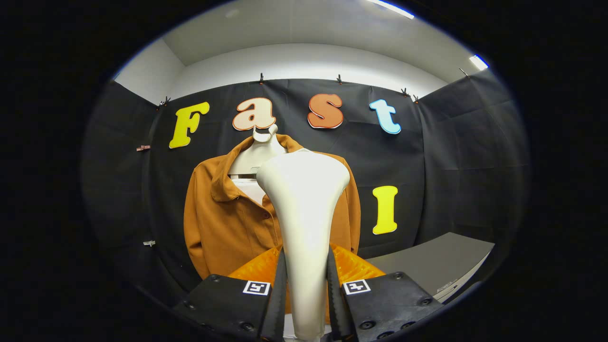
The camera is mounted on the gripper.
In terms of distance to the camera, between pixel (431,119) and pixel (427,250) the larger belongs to pixel (431,119).
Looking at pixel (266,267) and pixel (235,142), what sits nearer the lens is pixel (266,267).
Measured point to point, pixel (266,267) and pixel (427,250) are 61.4 cm apart.
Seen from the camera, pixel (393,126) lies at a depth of 85.2 cm.
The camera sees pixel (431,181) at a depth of 86.7 cm.
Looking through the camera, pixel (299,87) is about 81.1 cm away.
